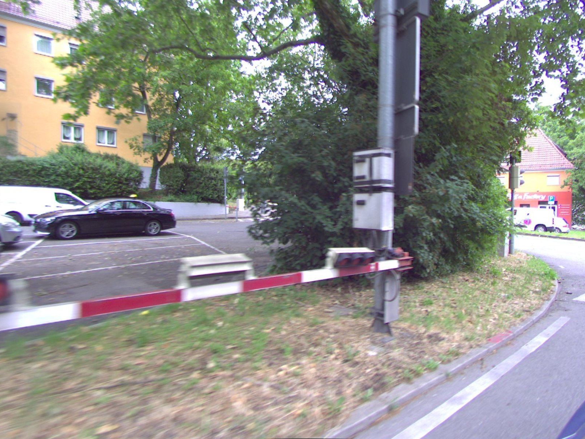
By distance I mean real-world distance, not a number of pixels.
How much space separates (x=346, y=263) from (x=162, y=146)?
71.2ft

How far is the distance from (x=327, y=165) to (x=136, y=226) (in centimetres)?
1100

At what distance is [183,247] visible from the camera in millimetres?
11786

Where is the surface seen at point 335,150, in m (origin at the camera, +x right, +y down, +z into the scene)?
(0.81, -1.25, 6.73)

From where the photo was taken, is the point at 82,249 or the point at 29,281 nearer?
the point at 29,281

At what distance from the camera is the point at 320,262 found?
6.47 m

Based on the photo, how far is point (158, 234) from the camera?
51.0ft

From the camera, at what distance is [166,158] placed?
30.0m

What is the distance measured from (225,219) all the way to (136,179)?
19.6ft

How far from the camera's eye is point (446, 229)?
748 cm

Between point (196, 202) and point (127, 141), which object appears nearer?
point (196, 202)

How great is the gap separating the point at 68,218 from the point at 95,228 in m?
0.92

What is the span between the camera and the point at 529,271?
28.1 ft

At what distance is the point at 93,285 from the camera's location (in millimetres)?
6653

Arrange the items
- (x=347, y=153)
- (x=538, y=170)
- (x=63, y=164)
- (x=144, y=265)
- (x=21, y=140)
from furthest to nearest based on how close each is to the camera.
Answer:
(x=538, y=170)
(x=21, y=140)
(x=63, y=164)
(x=144, y=265)
(x=347, y=153)

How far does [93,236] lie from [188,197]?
12184mm

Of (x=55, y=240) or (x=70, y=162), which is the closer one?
(x=55, y=240)

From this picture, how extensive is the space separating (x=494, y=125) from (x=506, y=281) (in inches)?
234

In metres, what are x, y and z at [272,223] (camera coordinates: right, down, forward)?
(-0.33, 0.06, 6.27)

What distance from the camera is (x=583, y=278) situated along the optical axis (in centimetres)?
858

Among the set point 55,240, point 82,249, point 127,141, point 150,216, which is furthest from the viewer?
point 127,141

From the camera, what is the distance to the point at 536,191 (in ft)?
127

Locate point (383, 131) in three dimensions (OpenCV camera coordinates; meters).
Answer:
(1.02, -0.95, 4.03)
